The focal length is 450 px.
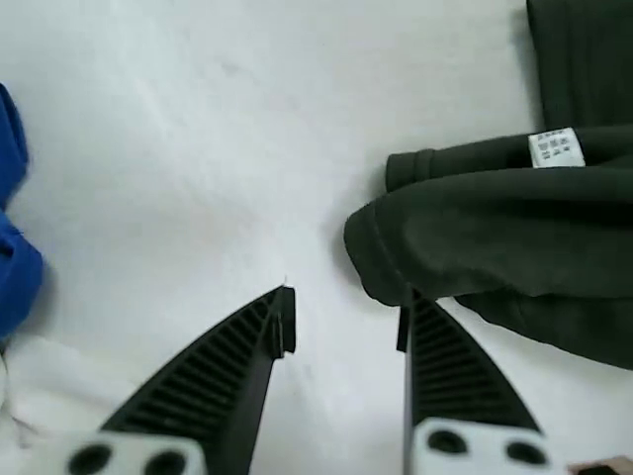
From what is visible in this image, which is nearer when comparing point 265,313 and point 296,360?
point 265,313

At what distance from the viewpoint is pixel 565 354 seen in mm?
203

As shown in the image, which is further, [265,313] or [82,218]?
[82,218]

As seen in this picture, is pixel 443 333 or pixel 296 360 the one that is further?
pixel 296 360

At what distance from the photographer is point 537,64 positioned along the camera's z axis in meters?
0.18

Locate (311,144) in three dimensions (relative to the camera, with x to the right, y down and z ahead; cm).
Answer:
(-0.2, -4.1, 19.6)

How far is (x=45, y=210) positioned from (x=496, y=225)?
0.21 m

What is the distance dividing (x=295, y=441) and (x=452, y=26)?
20.7 cm

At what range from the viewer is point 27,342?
0.23 m

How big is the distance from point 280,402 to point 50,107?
0.586 ft

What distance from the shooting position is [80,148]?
21.0 cm

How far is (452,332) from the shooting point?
11.0 centimetres

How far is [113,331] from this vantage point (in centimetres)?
22.9

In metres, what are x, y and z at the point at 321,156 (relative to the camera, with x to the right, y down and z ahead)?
(0.003, -0.036, 0.197)

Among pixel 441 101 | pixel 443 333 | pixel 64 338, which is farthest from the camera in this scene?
pixel 64 338

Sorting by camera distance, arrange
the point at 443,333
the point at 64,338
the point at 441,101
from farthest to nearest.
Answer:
the point at 64,338 > the point at 441,101 > the point at 443,333

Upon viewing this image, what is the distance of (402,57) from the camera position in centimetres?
18.4

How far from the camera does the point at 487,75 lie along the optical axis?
181 millimetres

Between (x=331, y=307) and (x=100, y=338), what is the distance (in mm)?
121

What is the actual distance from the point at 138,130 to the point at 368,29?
110 millimetres

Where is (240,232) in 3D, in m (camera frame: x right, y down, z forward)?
(-0.035, -0.003, 0.209)

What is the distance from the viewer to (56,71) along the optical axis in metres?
0.20

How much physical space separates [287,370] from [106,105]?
15.1cm
